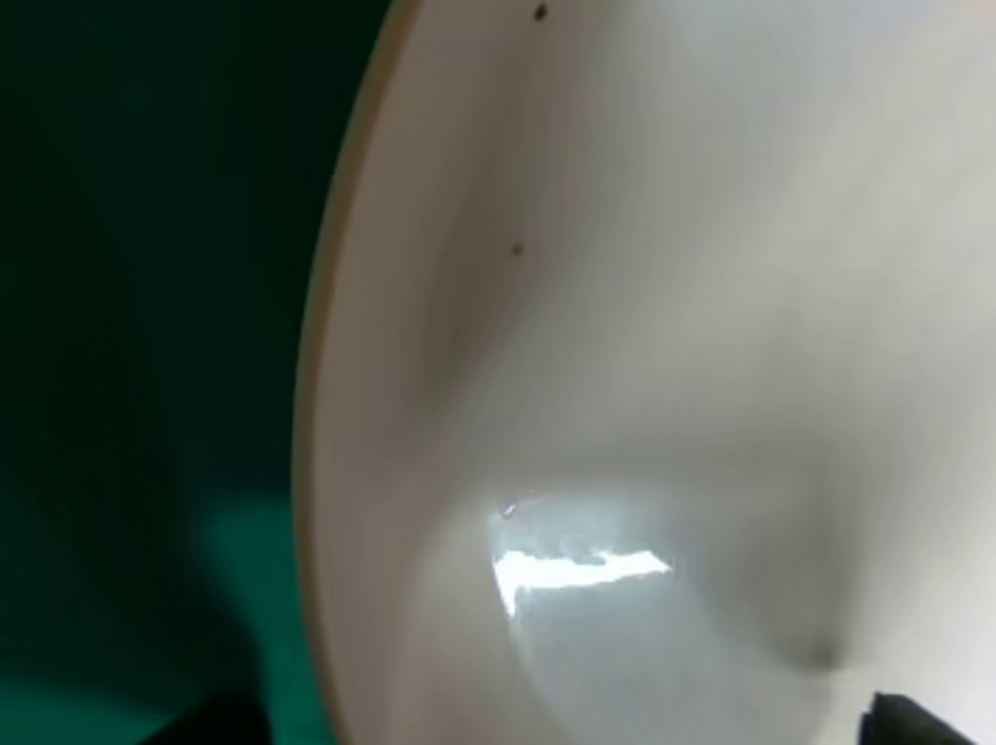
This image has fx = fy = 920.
From the point of view of a person staring straight into this camera, is the plate at (929, 271) toward their right or left?
=> left
If the plate at (929, 271) were slid sideways to the farther side edge of the photo, which edge would it reach, left or right?
=> left
